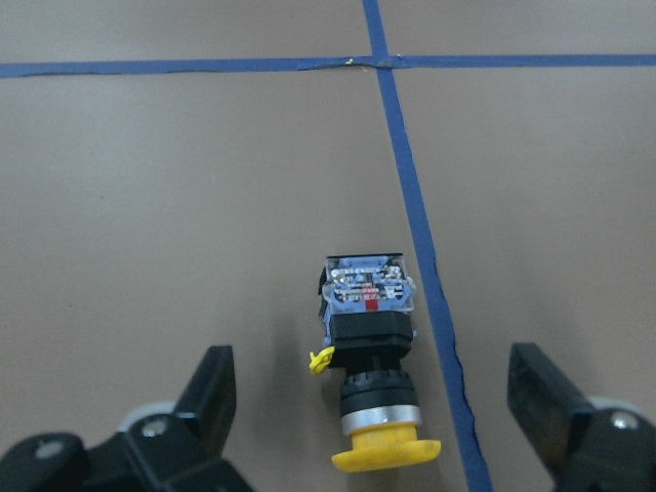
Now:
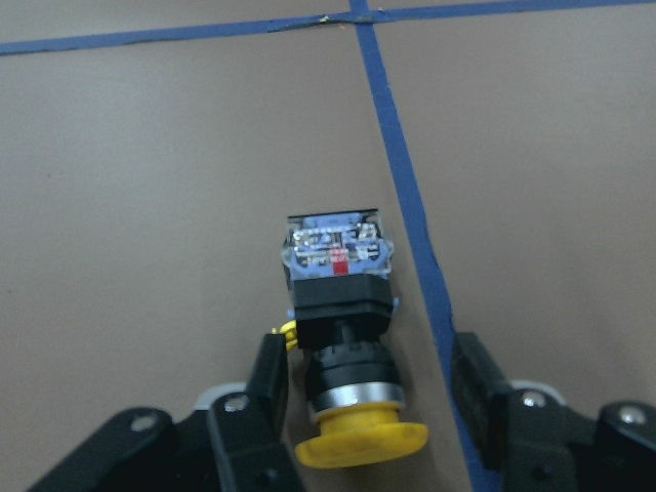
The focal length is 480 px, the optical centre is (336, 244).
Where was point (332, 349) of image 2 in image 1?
[365, 375]
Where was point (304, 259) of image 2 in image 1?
[341, 295]
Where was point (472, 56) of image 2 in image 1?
[478, 107]
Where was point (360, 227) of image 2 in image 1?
[387, 268]
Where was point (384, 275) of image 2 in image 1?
[407, 311]
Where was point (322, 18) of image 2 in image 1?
[347, 61]
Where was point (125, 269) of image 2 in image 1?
[174, 289]
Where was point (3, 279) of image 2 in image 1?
[63, 294]
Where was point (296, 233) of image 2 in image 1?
[333, 271]
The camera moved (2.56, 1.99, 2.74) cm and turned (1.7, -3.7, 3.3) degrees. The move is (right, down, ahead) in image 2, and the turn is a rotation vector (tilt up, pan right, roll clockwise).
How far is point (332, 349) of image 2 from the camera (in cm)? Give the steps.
Same point in image 1: (365, 375)
Lens distortion: small
Corrected for the turn = (365, 375) rotated by (-1.7, 3.7, -3.3) degrees = (405, 389)
Parallax in x = 405 - 332 = 73 px
Pixels from centre = 405 - 336 = 69 px
Depth = (focal length * move right - pixels from centre * move ahead) / parallax = (480 * 2.56 - 69 * 2.74) / 73 = (1228.8 - 189.06) / 73 = 1039.74 / 73 = 14.2 cm
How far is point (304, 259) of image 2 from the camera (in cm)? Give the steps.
Same point in image 1: (341, 295)
Lens distortion: small
Corrected for the turn = (341, 295) rotated by (-1.7, 3.7, -3.3) degrees = (375, 308)
Parallax in x = 375 - 304 = 71 px
Pixels from centre = 375 - 336 = 39 px
Depth = (focal length * move right - pixels from centre * move ahead) / parallax = (480 * 2.56 - 39 * 2.74) / 71 = (1228.8 - 106.86) / 71 = 1121.94 / 71 = 15.8 cm
